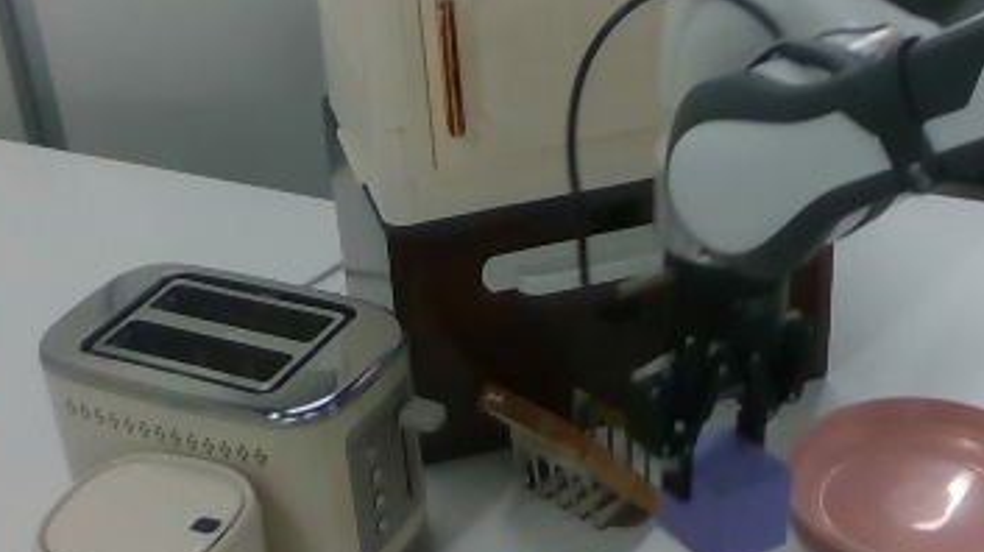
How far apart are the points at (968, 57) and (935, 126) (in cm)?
3.4
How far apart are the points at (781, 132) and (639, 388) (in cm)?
25.6
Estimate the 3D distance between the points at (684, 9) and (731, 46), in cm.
3.3
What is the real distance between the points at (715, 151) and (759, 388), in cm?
27.6
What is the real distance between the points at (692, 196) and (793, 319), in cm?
25.8
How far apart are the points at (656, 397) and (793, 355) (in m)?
0.113
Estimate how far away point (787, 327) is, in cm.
105.8
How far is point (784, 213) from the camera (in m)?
0.799
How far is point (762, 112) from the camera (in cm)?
79.3
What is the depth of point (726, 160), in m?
0.805
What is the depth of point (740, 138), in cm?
79.9
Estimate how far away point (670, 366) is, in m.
1.015
